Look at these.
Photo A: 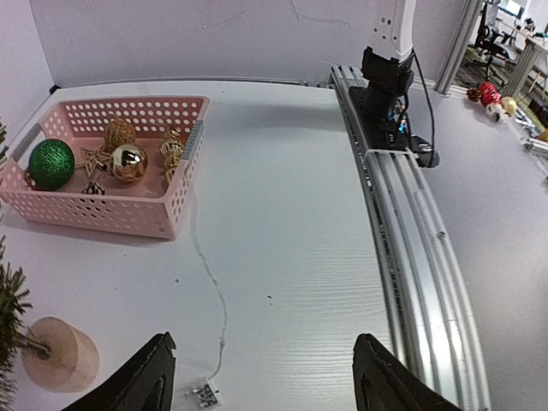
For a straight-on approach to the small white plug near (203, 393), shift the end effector 6 centimeters left and 19 centimeters down.
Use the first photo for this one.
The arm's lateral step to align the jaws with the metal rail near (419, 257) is 20 centimeters right.
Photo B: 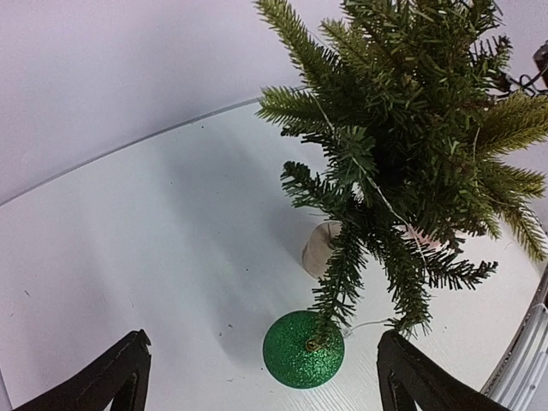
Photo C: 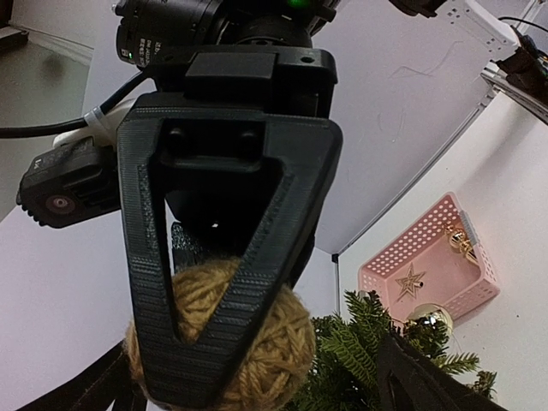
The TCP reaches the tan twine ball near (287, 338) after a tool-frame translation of 1 centimeter right, 3 centimeters up and 1 centimeter back.
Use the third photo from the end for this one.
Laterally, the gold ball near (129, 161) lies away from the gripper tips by 19 centimeters left.
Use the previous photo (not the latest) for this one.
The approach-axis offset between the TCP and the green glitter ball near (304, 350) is 8 centimeters.
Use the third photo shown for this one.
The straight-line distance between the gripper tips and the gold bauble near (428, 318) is 24 centimeters.
